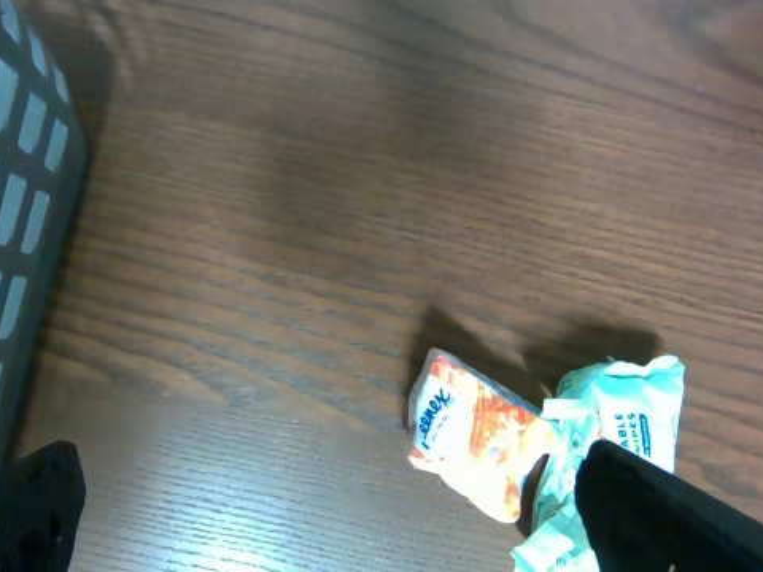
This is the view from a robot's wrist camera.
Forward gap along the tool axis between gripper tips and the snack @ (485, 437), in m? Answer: About 0.095 metres, forward only.
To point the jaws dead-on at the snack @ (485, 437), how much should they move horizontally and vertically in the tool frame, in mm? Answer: It's 66 millimetres right and 79 millimetres down.
